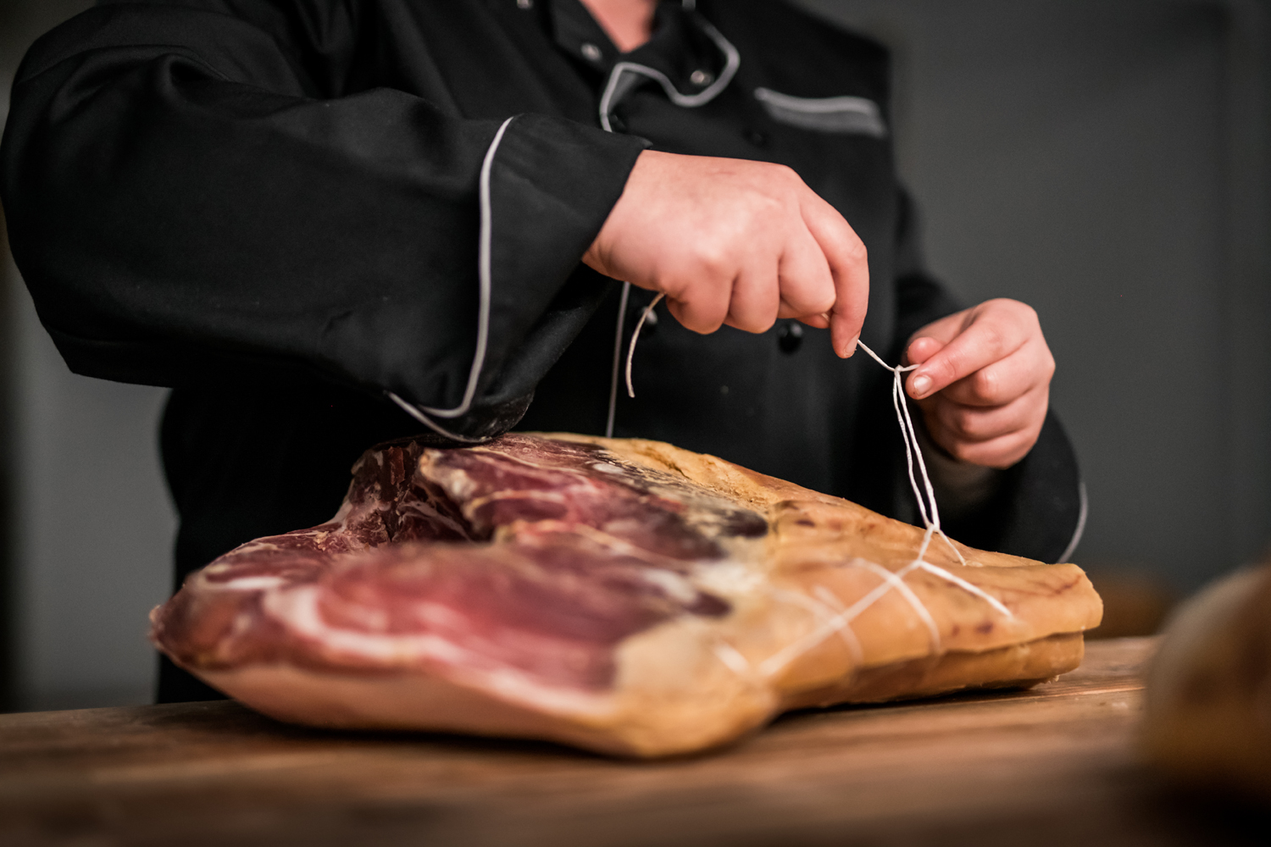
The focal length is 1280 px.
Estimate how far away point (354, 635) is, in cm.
56.1
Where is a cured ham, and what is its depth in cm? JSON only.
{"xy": [609, 600], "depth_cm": 57.3}
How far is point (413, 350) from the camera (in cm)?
66.3
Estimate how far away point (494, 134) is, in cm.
67.0
